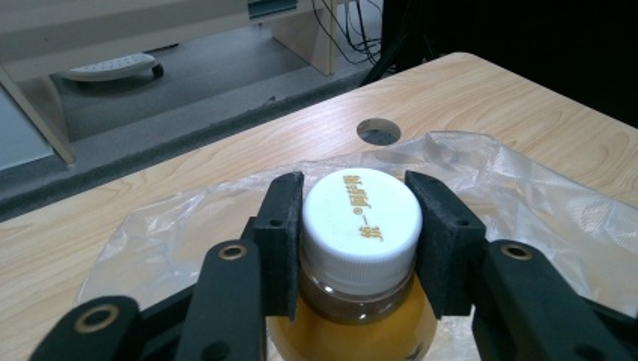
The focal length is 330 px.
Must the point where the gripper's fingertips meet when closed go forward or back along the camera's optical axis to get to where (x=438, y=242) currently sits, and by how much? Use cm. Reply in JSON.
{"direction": "back", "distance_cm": 3.6}

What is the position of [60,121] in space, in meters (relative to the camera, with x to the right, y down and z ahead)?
(-1.045, -0.239, 1.313)

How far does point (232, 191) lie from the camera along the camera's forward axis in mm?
198

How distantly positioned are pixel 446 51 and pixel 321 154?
130.9 centimetres

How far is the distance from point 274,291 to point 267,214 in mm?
18

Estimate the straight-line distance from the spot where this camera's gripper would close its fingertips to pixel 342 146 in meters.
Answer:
0.241

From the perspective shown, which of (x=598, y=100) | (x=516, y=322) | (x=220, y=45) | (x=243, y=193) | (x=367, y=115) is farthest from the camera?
(x=220, y=45)

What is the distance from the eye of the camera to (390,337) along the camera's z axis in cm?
7.8

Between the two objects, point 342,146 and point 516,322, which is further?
point 342,146

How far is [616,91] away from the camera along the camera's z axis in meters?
0.952

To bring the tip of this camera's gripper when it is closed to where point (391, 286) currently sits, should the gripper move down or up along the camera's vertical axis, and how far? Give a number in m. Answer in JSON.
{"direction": "down", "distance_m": 0.019}

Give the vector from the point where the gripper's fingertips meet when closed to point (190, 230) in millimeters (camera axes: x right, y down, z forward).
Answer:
(-85, 23, 76)

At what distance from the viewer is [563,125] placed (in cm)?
37.5

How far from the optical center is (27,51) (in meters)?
0.952

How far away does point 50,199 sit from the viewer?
1.079 meters

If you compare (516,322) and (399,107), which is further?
(399,107)

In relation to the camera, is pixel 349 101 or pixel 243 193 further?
pixel 349 101

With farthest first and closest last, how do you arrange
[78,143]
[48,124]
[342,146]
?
[78,143] > [48,124] > [342,146]

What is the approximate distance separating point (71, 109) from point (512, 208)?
5.753 ft

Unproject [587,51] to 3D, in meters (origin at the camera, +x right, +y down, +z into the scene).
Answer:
(0.814, -0.386, 0.975)

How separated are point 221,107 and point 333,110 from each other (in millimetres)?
1156

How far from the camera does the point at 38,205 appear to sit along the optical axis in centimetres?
106.3

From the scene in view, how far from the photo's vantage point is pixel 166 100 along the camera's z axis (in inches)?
58.02

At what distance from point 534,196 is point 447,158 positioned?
2.45 inches

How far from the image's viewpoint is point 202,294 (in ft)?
0.186

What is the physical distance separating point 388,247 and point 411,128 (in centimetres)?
32.0

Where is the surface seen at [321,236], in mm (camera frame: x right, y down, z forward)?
(1, 13, 76)
